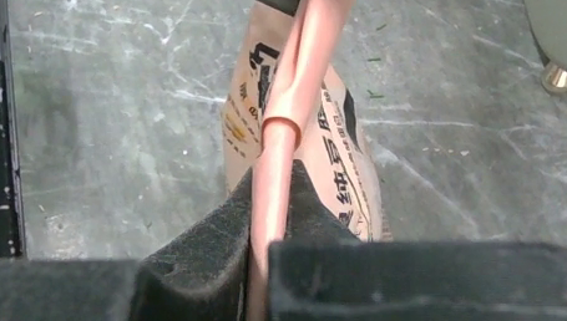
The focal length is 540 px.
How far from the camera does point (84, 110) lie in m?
0.410

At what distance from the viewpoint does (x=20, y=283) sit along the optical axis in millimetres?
35

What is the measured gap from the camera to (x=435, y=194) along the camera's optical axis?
1.316ft

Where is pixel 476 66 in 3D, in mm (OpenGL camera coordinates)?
(157, 76, -428)

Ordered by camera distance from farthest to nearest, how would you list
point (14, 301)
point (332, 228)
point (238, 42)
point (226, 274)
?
point (238, 42) → point (332, 228) → point (226, 274) → point (14, 301)

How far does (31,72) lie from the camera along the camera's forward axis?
16.38 inches

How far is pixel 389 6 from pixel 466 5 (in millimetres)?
67

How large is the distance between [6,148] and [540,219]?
1.291ft

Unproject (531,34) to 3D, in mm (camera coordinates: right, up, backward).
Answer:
(209, 106, -438)

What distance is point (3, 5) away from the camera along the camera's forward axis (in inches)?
16.91

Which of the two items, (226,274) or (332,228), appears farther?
(332,228)

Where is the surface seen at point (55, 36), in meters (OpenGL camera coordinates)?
(-0.180, 0.098, -0.424)

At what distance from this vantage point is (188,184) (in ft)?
1.305

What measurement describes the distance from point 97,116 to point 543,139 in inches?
13.50

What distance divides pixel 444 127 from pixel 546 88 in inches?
3.63

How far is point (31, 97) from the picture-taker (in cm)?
41.1

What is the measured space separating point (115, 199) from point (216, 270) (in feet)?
1.109

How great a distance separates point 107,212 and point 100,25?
0.493 feet

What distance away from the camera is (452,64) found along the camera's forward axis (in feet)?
1.406

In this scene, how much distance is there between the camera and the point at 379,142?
1.344 ft

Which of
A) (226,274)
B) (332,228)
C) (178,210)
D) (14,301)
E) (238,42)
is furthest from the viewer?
(238,42)

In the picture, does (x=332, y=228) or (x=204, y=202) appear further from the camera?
(x=204, y=202)
